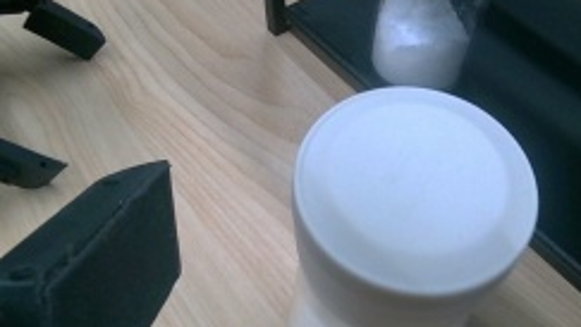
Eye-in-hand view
The depth of the white-capped jar at (407, 254) is 13.0 centimeters.
Of the point at (543, 273) and the point at (89, 149), the shallower in depth is the point at (543, 273).
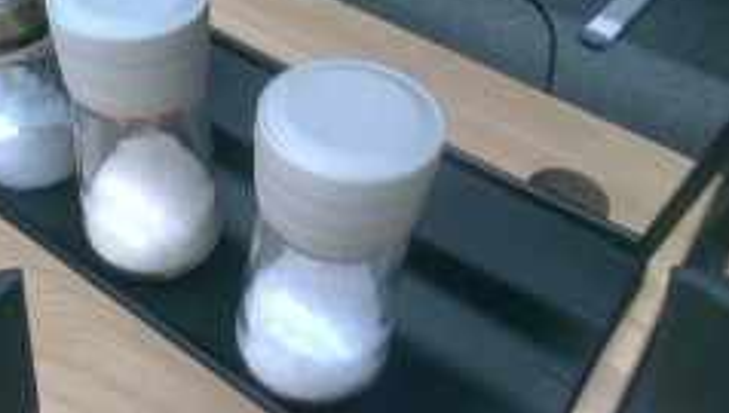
The depth of the point at (681, 123) is 168.9 centimeters.
Of the small dark disc at (565, 194) and the point at (724, 133), the shallower in depth is the point at (724, 133).
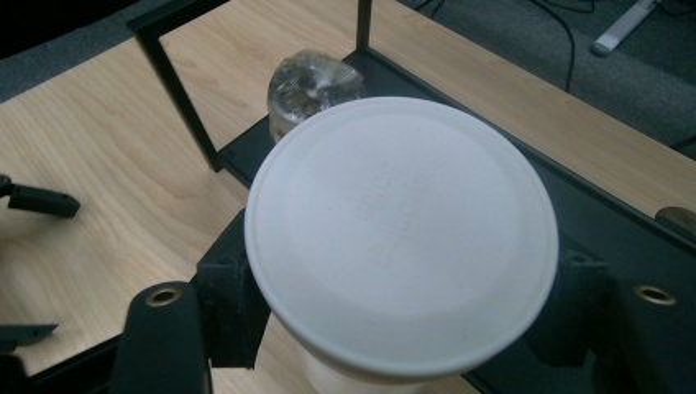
The depth of the shelf at (624, 238) is 28.4 centimeters.
Of the point at (302, 297) and the point at (187, 117), the shallower in depth is the point at (302, 297).
